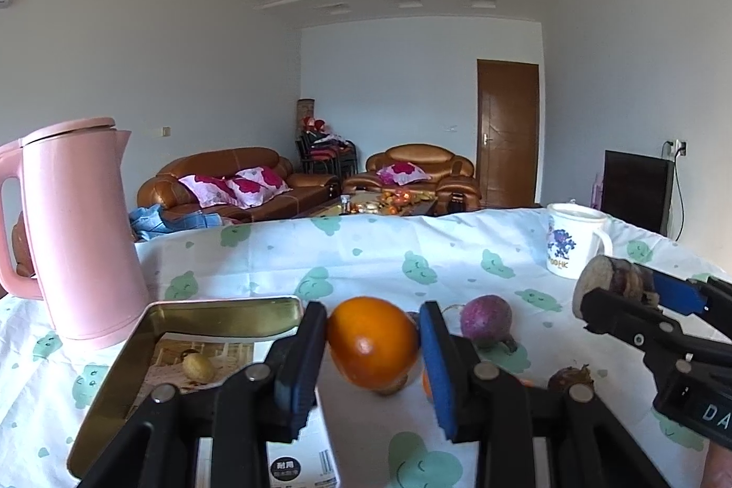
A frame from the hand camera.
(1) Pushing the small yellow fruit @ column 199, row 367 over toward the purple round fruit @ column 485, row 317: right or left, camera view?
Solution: Right
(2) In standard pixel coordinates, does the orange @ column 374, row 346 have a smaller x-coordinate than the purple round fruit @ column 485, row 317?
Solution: Yes
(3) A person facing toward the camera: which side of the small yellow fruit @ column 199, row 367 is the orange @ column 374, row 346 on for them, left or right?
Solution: Left
